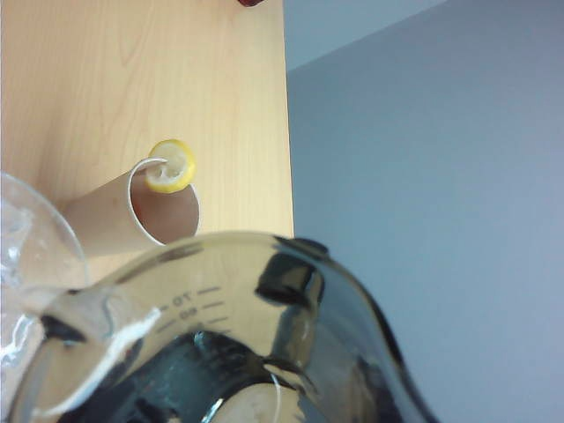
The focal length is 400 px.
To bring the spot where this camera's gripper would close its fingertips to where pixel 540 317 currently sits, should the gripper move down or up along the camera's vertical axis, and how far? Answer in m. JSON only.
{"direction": "down", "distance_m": 0.299}

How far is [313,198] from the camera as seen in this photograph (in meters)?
1.952

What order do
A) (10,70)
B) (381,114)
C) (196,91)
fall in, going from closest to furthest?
(10,70), (196,91), (381,114)

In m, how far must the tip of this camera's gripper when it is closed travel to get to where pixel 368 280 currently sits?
1.581

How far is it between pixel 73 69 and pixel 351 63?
1982 millimetres

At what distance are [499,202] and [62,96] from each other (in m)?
1.459

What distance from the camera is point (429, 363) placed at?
54.50 inches

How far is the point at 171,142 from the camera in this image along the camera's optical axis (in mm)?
329

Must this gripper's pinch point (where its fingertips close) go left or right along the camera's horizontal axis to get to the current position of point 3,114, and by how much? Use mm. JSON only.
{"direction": "left", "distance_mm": 210}

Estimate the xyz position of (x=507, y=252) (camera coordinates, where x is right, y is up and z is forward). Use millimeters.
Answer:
(752, -145, 1377)

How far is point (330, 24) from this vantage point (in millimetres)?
2126

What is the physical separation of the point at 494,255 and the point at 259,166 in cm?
109.1

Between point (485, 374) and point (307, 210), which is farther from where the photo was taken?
point (307, 210)

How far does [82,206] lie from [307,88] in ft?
6.891

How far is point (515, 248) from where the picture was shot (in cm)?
136.7

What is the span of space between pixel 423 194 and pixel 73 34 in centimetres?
146.5

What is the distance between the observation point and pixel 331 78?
7.244 feet

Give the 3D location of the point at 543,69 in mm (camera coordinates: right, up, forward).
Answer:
(974, 536, 1527)

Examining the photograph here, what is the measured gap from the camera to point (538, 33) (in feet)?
5.197

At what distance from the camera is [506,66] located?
5.323 ft

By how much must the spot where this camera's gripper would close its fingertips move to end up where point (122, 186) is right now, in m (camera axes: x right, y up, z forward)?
(-0.109, 0.054, 0.193)

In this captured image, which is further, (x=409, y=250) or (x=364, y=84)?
(x=364, y=84)

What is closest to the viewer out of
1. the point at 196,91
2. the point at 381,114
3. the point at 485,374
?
the point at 196,91

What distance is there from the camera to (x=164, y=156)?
1.066 feet

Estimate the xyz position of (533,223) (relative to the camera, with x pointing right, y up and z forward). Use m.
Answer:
(0.835, -0.045, 1.364)

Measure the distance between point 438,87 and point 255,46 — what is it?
4.212 ft

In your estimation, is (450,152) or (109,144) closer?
(109,144)
